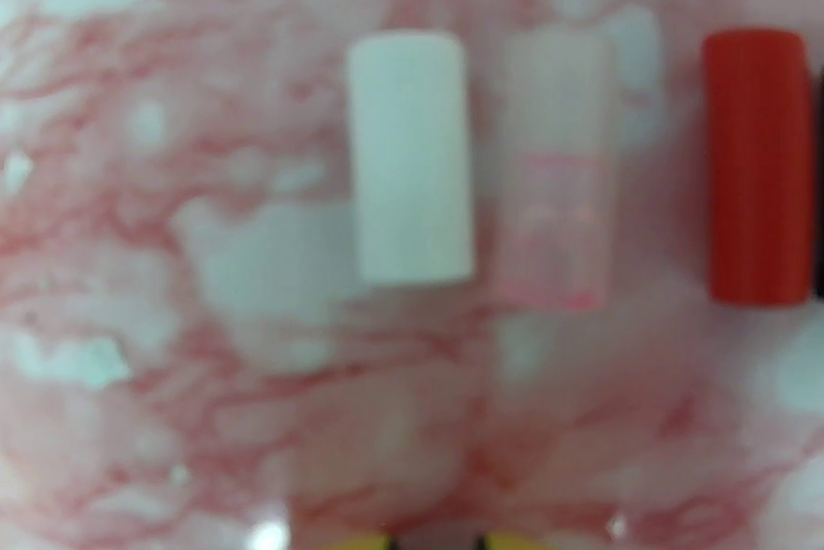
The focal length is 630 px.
Input: Which side edge of the image, right or left, would the red cap located at (756, 164) reach first if pushed sideways along the shortest route out?
Output: Right.
Input: In a mirror-image copy of this photo, is the red cap located at (756, 164) to the right or left of the white cap located at (410, 159)?
Output: Left.
